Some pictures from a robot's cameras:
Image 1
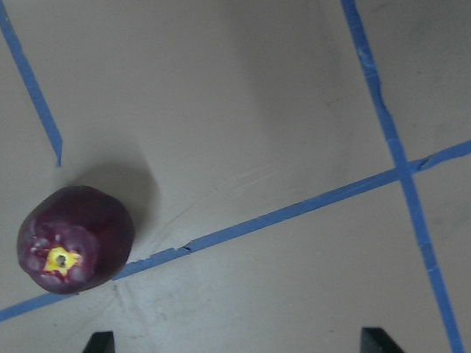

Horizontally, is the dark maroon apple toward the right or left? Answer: left
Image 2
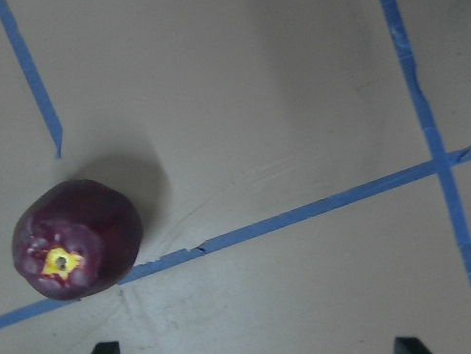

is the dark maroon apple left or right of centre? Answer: left
